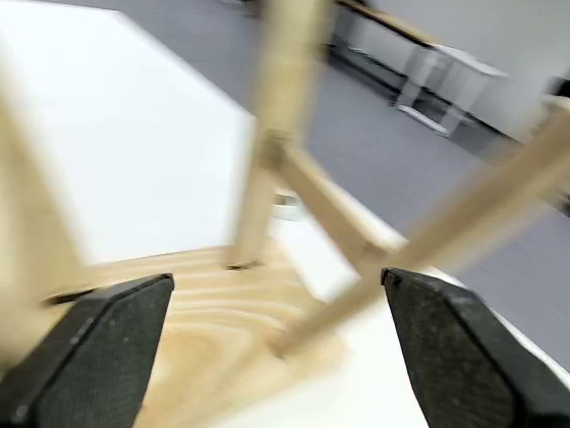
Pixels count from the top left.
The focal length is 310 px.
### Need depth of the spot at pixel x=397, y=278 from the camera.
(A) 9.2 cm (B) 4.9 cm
(A)

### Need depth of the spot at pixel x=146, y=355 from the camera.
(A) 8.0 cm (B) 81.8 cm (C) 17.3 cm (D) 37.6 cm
(A)

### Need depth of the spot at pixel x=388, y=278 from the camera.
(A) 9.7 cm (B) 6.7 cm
(A)

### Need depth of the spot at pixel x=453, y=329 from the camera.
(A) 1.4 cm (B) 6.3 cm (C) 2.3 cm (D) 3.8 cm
(B)

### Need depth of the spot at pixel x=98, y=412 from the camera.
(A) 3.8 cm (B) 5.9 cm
(B)

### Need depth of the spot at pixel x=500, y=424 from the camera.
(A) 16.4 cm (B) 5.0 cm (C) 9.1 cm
(B)

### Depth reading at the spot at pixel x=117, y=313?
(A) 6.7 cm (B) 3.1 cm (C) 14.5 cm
(A)

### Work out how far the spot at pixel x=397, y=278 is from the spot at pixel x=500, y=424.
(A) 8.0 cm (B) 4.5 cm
(B)

